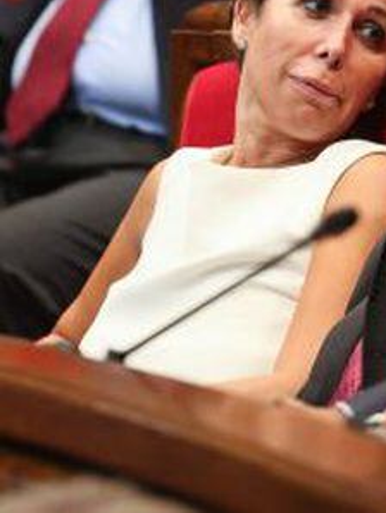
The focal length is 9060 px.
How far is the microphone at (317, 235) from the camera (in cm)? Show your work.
Opposite edges: (105, 359), (356, 212)
Real size parallel to the image plane: about 27.5 cm
Size in the image = sqrt((356 - 105)^2 + (359 - 212)^2) = 291 px
Distance = focal length * real size / size in the image = 9060 * 27.5 / 291 = 856.2 cm
